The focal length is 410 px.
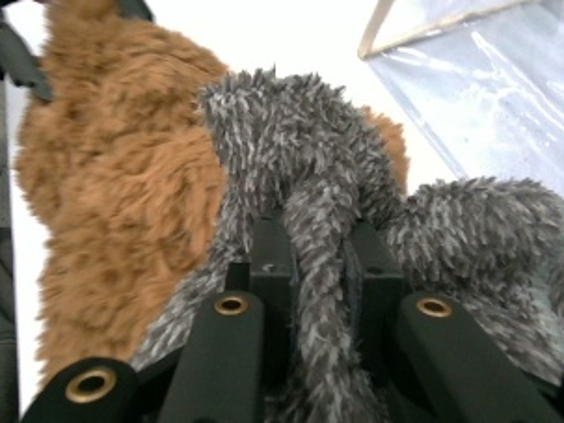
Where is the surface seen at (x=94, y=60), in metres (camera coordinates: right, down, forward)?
(-0.082, -0.066, 0.173)

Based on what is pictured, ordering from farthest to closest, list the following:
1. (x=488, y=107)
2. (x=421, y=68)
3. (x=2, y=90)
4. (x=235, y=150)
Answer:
1. (x=2, y=90)
2. (x=421, y=68)
3. (x=488, y=107)
4. (x=235, y=150)

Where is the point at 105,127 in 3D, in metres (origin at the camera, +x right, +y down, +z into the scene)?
(-0.074, -0.035, 0.167)

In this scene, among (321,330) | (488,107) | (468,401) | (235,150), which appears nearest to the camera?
(468,401)

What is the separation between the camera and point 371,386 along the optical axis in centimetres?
7.8

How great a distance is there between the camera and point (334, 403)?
0.070 m

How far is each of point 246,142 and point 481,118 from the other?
249mm

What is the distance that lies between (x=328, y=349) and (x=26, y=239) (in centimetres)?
27.2

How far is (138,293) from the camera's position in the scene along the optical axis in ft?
0.502

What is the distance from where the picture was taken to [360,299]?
77 mm

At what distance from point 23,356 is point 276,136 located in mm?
215

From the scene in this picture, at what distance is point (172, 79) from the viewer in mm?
170

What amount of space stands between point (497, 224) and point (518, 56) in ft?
1.024

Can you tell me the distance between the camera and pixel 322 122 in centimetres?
12.2

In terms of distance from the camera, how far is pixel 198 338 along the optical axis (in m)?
0.061

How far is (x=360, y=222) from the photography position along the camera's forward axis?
102mm

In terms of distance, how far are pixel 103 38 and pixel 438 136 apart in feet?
0.752

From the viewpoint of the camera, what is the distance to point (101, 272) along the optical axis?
15.6cm

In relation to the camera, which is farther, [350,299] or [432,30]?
[432,30]

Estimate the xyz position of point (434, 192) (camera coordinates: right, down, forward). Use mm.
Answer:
(40, -5, 108)

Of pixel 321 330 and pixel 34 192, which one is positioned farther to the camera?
pixel 34 192

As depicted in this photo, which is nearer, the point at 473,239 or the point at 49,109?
the point at 473,239

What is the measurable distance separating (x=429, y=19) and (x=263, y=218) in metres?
0.357
